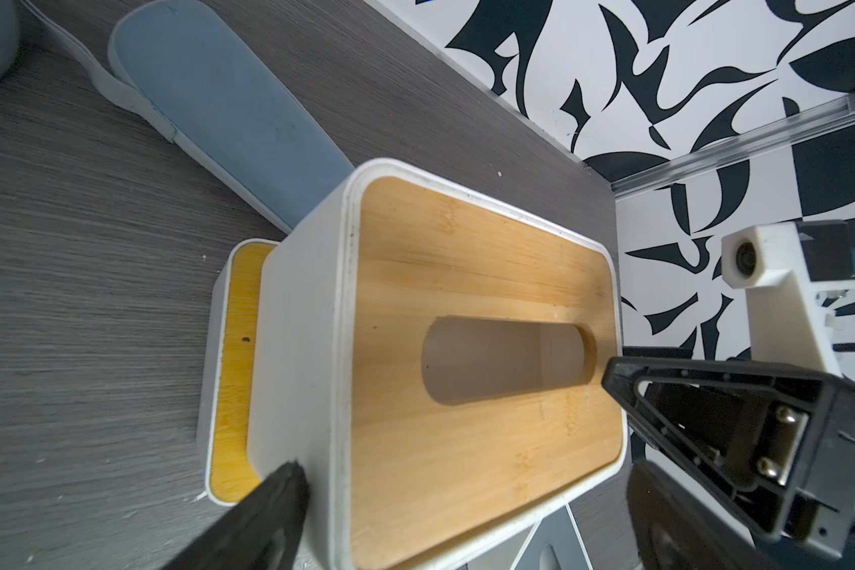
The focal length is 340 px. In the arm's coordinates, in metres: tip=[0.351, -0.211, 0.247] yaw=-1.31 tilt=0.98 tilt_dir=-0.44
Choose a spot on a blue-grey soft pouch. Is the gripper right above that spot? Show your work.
Blue-grey soft pouch: at (218, 105)
Going straight down, the gripper lands at: (428, 472)
Error right in the image: about -0.055 m
Error up in the image: about 0.195 m
Image right, in the arm's axes = (cos(yaw), sin(yaw)) = (cos(-1.31), sin(-1.31)) = (0.258, -0.966)
Image up, in the arm's axes = (-sin(yaw), cos(yaw)) = (0.966, 0.258)
Move = error right * image right + error up * image up = -0.055 * (0.258, -0.966) + 0.195 * (0.966, 0.258) = (0.174, 0.103) m
Goal = tip + move = (0.351, -0.211) + (0.174, 0.103) = (0.525, -0.108) m
Distance to move = sqrt(0.174^2 + 0.103^2) = 0.202 m
Lined up (within 0.02 m)? 0.202 >= 0.02, so no
